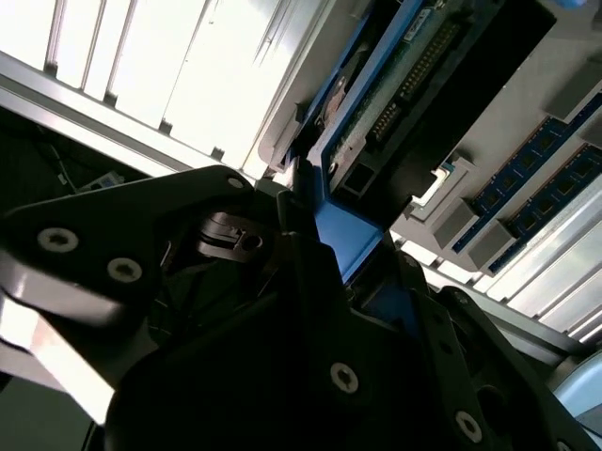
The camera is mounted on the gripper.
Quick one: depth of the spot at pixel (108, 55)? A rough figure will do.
24 cm
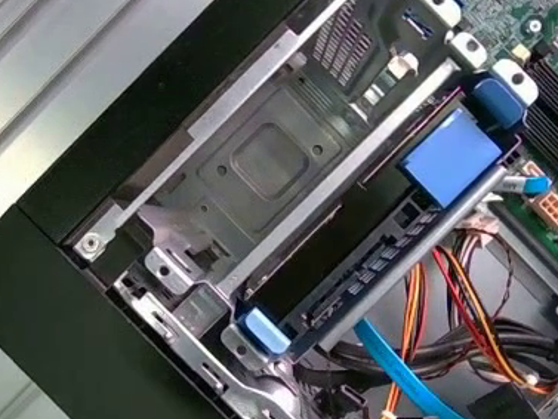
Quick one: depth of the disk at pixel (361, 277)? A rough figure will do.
20 cm
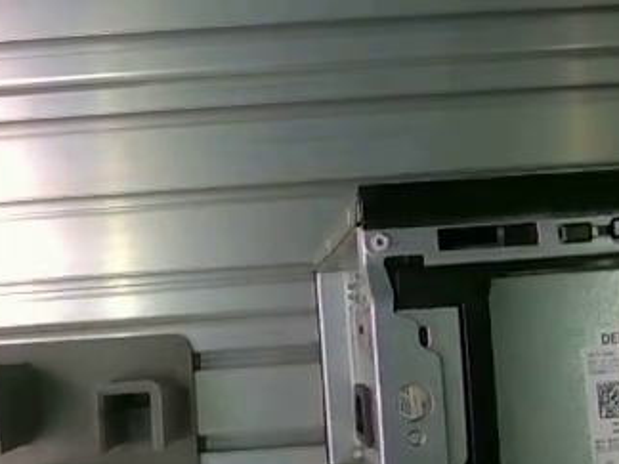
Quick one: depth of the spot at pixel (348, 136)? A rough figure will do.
38 cm
